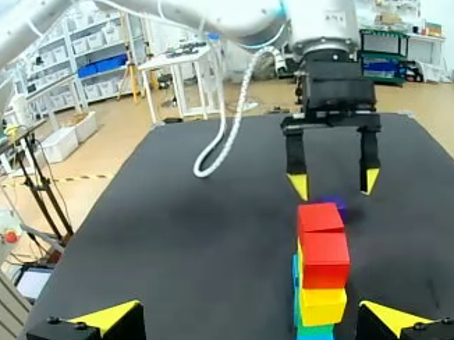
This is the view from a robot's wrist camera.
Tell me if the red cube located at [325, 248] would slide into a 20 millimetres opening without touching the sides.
No.
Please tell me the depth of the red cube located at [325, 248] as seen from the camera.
197 millimetres, roughly.
